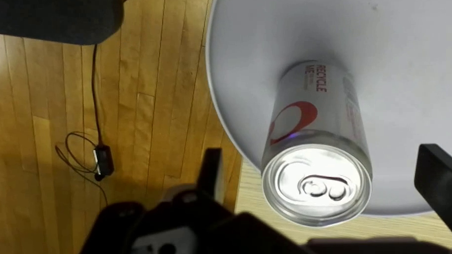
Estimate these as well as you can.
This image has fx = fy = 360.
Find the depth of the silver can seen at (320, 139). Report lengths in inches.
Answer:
6.9in from the camera.
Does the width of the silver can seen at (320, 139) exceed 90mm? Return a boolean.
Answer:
false
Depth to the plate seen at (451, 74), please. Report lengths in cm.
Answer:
Estimated at 24.8cm.
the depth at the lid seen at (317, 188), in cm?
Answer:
Its depth is about 18.1cm.
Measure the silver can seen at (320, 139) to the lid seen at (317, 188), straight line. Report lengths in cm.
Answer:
My estimate is 2.5cm.
